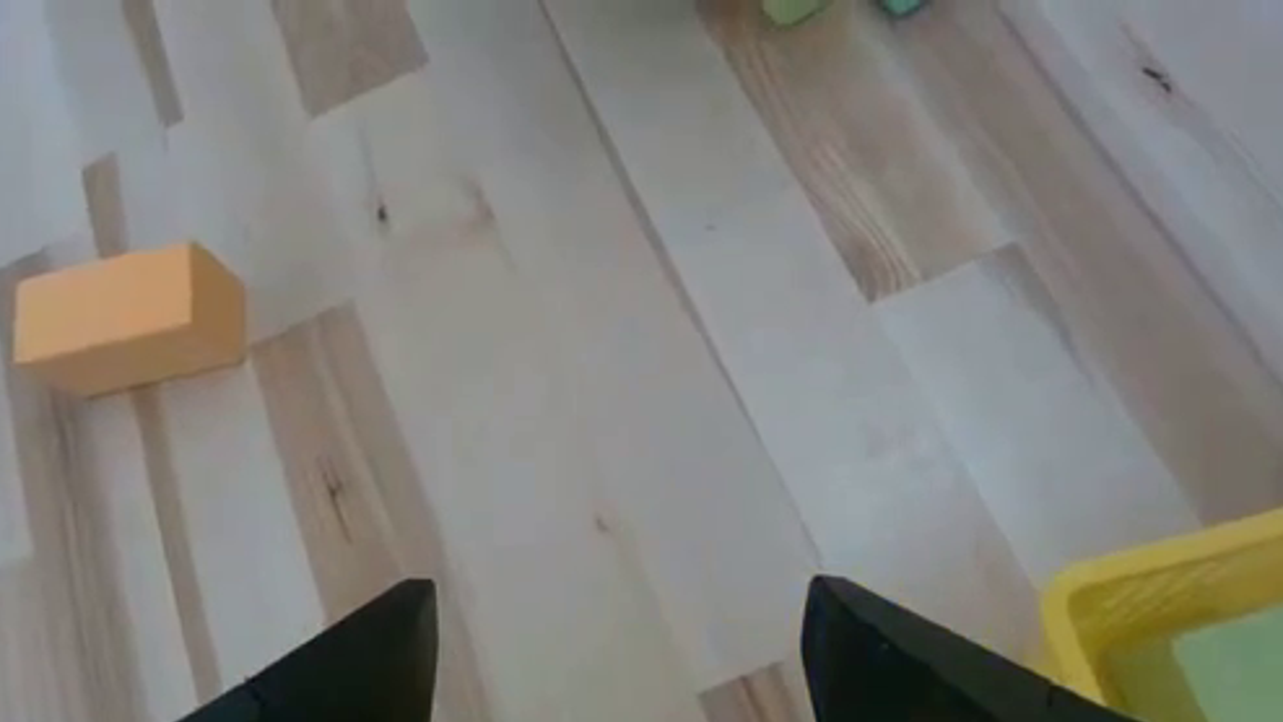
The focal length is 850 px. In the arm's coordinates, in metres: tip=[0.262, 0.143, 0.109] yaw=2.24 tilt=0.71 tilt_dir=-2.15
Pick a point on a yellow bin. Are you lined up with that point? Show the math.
Yellow bin: at (1271, 559)
Going straight down, the gripper lands at: (704, 679)
Error right in the picture ≈ 0.113 m
Error up in the picture ≈ 0.018 m
Picture right, in the arm's axes = (cos(yaw), sin(yaw)) = (cos(2.24), sin(2.24)) = (-0.620, 0.784)
Picture up, in the arm's axes = (-sin(yaw), cos(yaw)) = (-0.784, -0.620)
Move = error right × picture right + error up × picture up = 0.113 × (-0.620, 0.784) + 0.018 × (-0.784, -0.620) = (-0.084, 0.077) m
Target = tip + move = (0.262, 0.143) + (-0.084, 0.077) = (0.178, 0.220) m
Length of the move = √((-0.084)² + 0.077²) = 0.114 m
Lined up (within 0.02 m)? 0.114 ≥ 0.02, so no
